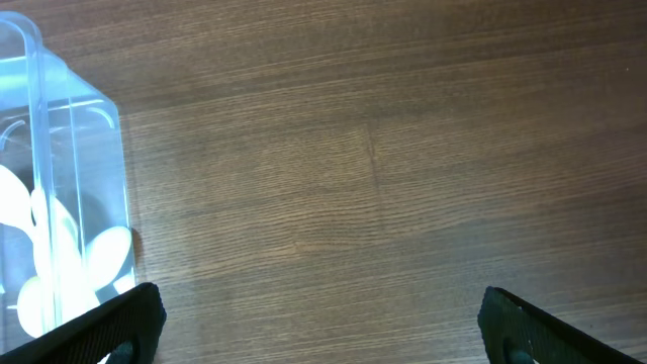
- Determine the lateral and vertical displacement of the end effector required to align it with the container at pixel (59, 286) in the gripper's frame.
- Left: 144 millimetres; down: 55 millimetres.
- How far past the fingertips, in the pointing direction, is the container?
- About 65 millimetres.
